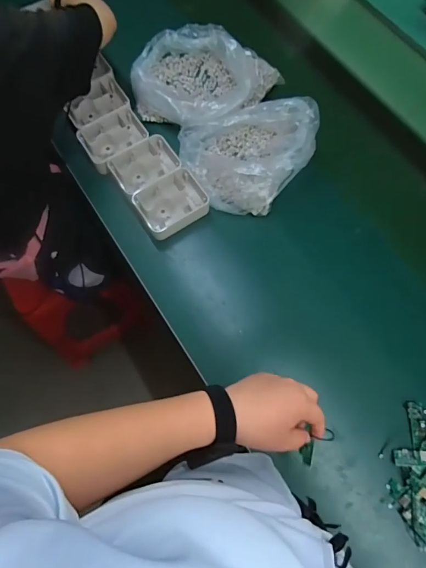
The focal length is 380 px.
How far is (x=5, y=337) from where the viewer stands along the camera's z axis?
4.481 feet

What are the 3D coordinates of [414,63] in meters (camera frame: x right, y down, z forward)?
(0.482, -0.527, 0.914)

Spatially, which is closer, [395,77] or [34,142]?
[34,142]

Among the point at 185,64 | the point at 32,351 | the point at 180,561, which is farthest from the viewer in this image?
the point at 32,351

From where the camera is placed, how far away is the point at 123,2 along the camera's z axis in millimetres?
880

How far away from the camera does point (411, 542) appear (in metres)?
0.565

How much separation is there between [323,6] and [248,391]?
3.495 ft

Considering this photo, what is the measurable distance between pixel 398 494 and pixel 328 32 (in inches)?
42.27

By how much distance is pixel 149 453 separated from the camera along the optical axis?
0.385 meters

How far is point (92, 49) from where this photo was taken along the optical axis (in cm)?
67.5

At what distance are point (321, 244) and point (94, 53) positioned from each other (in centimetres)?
53.8

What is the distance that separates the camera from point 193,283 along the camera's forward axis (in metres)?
0.735

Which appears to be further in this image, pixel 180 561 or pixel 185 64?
pixel 185 64

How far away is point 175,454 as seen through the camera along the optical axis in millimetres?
391

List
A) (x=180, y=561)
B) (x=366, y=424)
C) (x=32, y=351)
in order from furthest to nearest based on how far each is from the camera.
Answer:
1. (x=32, y=351)
2. (x=366, y=424)
3. (x=180, y=561)

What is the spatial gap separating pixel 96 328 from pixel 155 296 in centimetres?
55.6

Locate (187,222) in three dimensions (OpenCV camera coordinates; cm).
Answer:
(-4.9, -11.8, 73.5)

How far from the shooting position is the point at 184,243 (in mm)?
747

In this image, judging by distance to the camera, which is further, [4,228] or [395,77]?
[395,77]

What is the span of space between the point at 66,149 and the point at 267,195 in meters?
0.424

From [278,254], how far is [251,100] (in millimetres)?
341

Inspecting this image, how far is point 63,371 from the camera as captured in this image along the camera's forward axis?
1.444 metres

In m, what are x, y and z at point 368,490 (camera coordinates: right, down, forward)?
(0.241, 0.321, 0.592)
